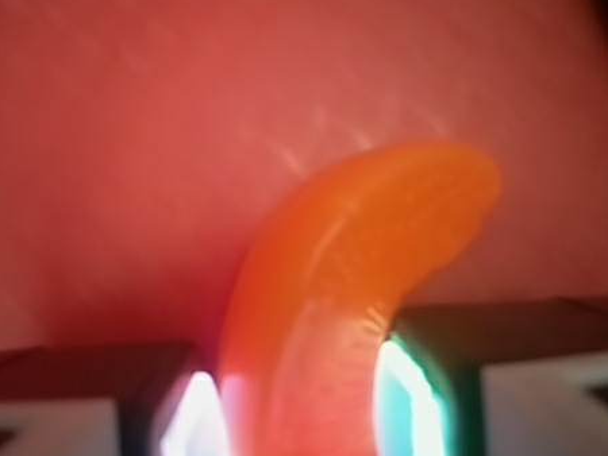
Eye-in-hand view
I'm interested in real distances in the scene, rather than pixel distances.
Report the point-to-point distance between pixel (x=187, y=64) and pixel (x=174, y=92). Answer in a sentence.
The real-world distance between pixel (x=187, y=64) and pixel (x=174, y=92) is approximately 0.006 meters.
how far is pixel (x=123, y=70) from pixel (x=199, y=292) in real life
Tell me briefly.
As the crow flies, pixel (x=199, y=292) to pixel (x=123, y=70) is 0.043 meters.
Guess how far pixel (x=123, y=70) is from the lens. Answer in a sentence.
The estimated depth of pixel (x=123, y=70) from the camera is 0.080 meters.
distance pixel (x=522, y=228) and pixel (x=56, y=320)
Answer in a sentence.
The segment joining pixel (x=522, y=228) and pixel (x=56, y=320) has a length of 0.090 meters.
Find the distance between pixel (x=187, y=64) and the camera. Tell me briefly.
Pixel (x=187, y=64) appears at a camera distance of 0.081 meters.
Is pixel (x=174, y=92) less than 0.1 meters out from the lens? (Y/N)
Y
Tell me if pixel (x=56, y=320) is nearer to the camera than 0.1 meters. (Y/N)
Y
